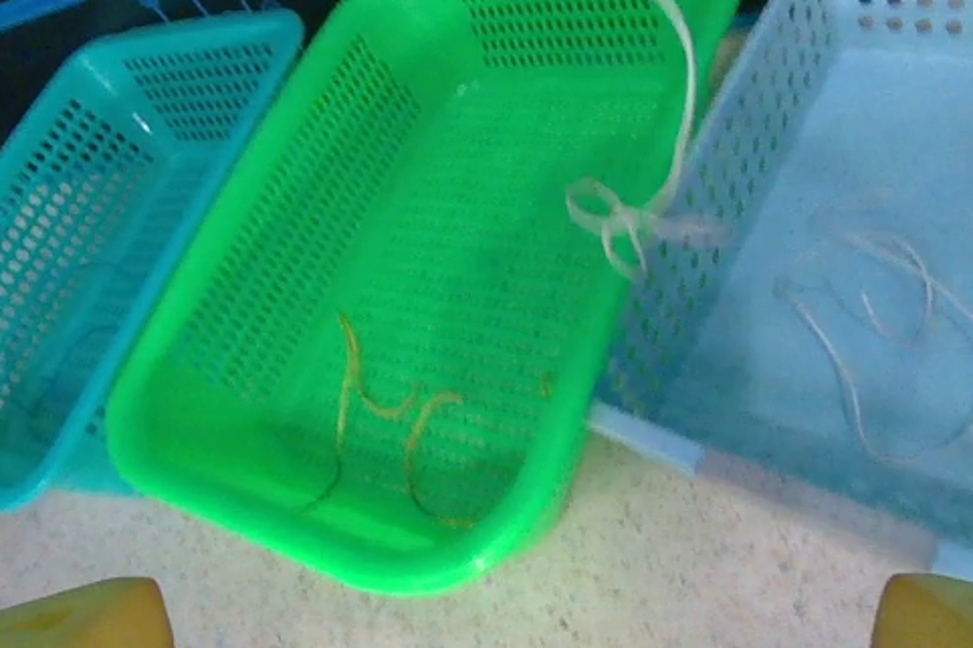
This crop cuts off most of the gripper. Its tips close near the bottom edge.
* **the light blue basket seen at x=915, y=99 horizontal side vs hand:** right
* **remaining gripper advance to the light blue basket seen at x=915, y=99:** 36 cm
